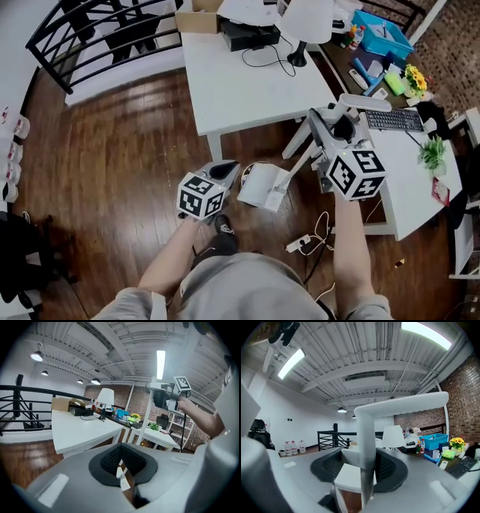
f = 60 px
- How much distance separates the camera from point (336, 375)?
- About 1.59 m.
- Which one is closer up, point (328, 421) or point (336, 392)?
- Point (336, 392).
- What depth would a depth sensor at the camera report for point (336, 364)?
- About 1.46 m.
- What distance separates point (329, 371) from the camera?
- About 1.66 m.
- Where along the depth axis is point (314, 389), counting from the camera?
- About 2.44 m.
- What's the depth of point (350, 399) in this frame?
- About 3.41 m.
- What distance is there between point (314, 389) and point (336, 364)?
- About 1.86 m.
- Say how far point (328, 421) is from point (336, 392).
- About 2.11 m.
